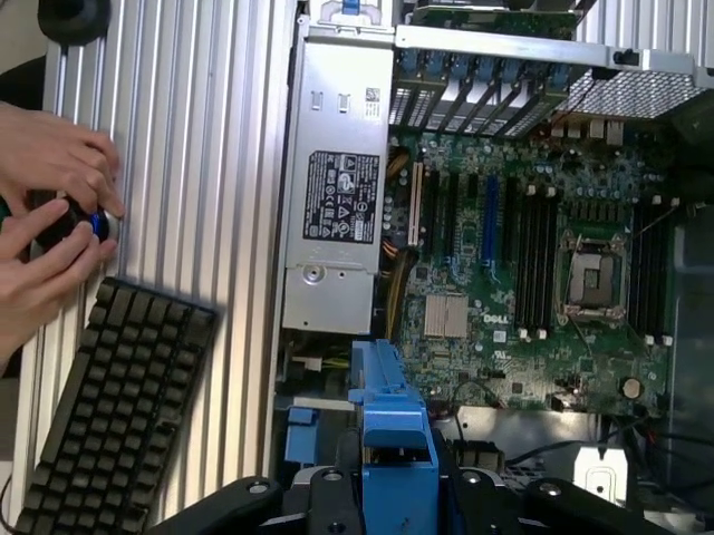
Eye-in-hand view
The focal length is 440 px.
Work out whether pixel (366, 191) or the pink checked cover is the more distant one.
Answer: I can't answer that: there isn't a pink checked cover in the photo.
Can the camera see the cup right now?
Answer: no
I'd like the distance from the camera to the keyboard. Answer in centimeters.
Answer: 43.6 centimeters
